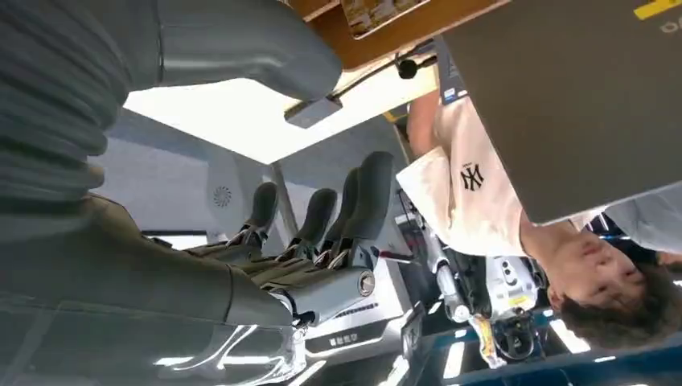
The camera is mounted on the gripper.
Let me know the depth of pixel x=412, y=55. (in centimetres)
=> 44.6
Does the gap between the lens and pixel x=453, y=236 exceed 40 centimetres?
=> yes
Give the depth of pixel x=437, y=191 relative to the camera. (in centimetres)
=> 90.1
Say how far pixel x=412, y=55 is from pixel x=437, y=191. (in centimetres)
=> 51.1
